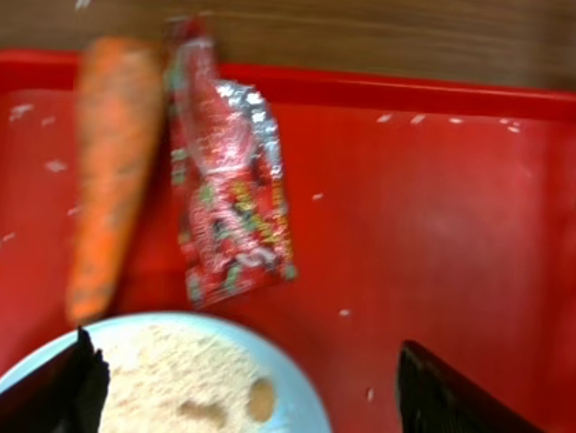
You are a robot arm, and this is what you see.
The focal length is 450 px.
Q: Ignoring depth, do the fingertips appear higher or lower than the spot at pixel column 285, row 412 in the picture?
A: higher
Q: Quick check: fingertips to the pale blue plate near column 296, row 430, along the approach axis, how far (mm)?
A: 91 millimeters
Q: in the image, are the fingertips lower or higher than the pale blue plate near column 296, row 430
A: higher
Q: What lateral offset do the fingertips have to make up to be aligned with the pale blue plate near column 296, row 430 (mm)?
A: right by 26 millimeters
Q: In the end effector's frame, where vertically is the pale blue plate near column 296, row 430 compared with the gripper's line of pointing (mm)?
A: down by 142 millimeters
